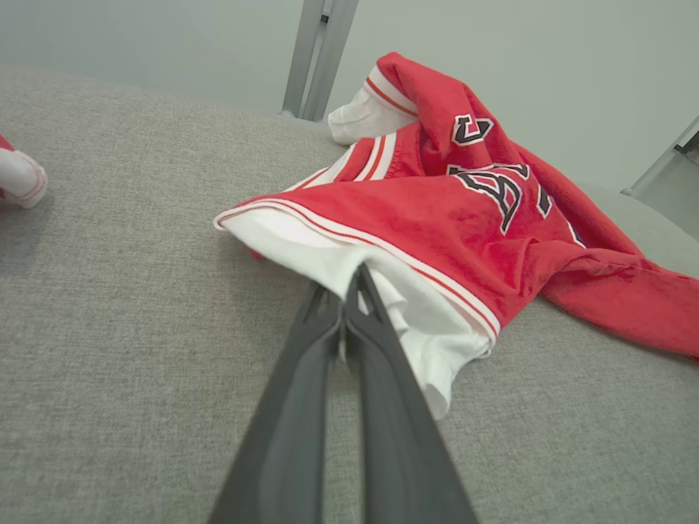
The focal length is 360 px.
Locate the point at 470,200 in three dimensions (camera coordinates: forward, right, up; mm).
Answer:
(217, 73, 37)

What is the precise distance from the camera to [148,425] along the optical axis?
123 millimetres

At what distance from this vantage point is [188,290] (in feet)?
0.531

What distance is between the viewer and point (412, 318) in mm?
165

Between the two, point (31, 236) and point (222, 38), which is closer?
point (31, 236)

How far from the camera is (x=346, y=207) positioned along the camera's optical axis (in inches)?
7.51

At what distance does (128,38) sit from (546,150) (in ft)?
2.925

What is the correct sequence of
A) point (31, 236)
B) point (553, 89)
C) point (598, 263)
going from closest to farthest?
point (31, 236), point (598, 263), point (553, 89)

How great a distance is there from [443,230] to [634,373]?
159mm

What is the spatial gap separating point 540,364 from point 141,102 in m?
0.344

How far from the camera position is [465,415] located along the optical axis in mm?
169

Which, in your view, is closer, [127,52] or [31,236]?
[31,236]

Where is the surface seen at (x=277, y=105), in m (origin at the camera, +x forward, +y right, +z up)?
(0.644, -0.132, 0.290)

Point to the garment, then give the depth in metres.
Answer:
[447, 218], 0.203 metres

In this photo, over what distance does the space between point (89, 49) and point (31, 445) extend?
2.073ft

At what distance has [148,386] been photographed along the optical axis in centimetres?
13.0

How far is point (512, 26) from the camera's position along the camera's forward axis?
62.4 centimetres

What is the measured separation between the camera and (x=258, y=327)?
161 mm
